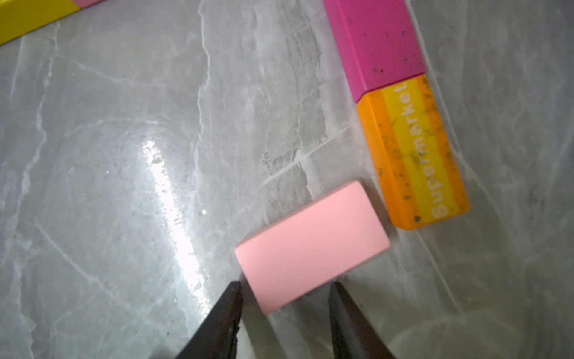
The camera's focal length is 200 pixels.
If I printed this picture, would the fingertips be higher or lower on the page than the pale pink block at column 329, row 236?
Lower
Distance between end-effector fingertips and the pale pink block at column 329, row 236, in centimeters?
About 3.5cm
